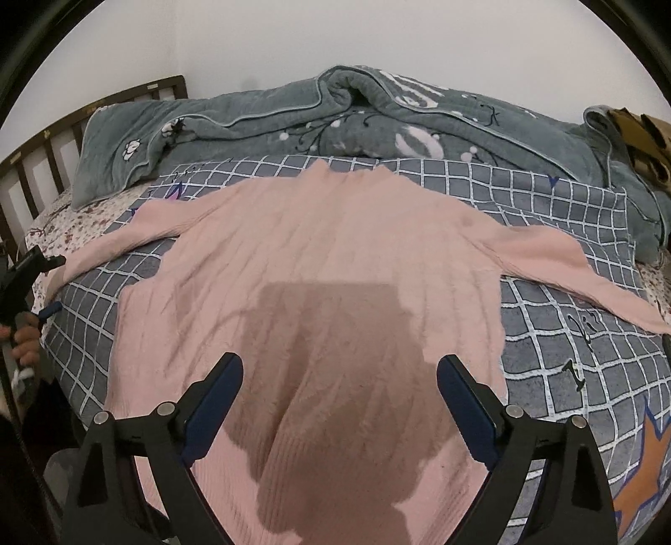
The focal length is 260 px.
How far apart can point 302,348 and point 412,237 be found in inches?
6.87

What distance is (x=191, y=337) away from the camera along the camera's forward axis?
17.2cm

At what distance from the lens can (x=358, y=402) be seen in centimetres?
14.5

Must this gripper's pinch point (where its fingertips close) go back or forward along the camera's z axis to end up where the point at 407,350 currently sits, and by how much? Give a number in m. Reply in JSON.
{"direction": "forward", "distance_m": 0.040}

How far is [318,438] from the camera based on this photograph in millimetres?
131

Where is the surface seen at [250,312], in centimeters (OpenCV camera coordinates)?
(-7.0, 2.1, 19.1)

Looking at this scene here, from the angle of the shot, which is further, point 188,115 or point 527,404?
point 188,115

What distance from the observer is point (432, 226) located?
293 mm

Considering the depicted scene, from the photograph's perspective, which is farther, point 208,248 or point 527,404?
point 208,248

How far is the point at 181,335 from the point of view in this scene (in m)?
0.172

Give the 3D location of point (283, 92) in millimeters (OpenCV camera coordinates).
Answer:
(-133, -451, 471)

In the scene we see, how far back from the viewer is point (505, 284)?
227 millimetres

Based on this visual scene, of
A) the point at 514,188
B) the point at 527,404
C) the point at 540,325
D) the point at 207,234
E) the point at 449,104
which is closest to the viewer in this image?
the point at 527,404

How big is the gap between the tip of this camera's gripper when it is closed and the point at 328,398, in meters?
0.036

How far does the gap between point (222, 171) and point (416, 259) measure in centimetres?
39.1

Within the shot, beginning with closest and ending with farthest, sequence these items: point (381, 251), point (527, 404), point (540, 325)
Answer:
point (527, 404) → point (540, 325) → point (381, 251)

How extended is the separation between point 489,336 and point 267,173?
16.55 inches

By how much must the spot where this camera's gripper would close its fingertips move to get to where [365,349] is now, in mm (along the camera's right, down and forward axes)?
(16, 6, 42)

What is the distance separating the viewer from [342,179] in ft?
1.248

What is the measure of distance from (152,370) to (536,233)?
416 mm

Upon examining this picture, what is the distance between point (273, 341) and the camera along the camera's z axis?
0.172 metres

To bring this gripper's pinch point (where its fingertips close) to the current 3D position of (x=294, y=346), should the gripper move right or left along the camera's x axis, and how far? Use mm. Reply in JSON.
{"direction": "left", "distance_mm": 32}

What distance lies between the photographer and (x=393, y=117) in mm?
416

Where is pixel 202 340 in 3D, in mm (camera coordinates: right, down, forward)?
(-103, 41, 171)

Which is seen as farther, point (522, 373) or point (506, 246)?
point (506, 246)

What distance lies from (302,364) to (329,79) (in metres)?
0.531

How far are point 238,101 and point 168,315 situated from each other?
586 mm
